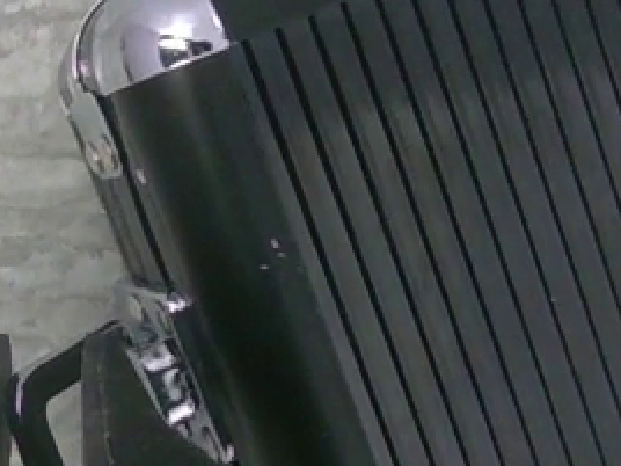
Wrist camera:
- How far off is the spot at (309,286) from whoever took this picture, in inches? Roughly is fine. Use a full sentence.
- Along the camera's viewing axis, the spot at (309,286) is 6 inches out.
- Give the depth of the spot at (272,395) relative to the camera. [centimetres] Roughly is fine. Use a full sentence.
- From where the picture was taken, the spot at (272,395) is about 14 centimetres away.
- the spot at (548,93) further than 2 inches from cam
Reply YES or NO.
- YES
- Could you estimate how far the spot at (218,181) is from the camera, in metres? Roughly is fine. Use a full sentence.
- The spot at (218,181) lies at roughly 0.14 metres from the camera.
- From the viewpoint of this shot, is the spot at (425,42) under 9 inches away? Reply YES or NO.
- YES
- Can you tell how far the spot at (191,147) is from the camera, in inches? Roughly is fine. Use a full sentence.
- The z-distance from the camera to the spot at (191,147) is 5 inches.
